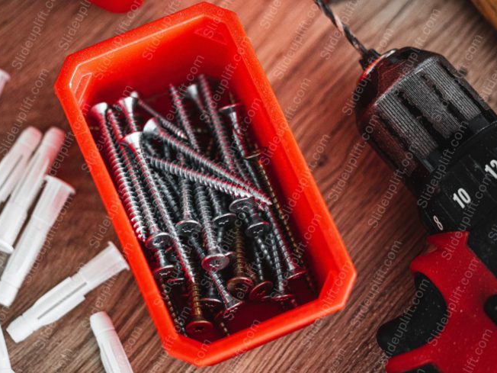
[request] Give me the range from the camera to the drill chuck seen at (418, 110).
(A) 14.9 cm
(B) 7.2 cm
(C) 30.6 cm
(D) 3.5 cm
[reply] C
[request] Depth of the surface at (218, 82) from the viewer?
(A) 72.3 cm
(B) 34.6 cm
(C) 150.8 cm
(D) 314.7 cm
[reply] B
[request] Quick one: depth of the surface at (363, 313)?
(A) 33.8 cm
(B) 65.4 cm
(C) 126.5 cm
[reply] A
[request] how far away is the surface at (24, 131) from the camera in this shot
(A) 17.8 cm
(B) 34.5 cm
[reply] B
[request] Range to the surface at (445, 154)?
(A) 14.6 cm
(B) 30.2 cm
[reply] B
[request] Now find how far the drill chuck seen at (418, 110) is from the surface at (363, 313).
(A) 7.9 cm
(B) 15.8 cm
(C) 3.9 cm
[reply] A
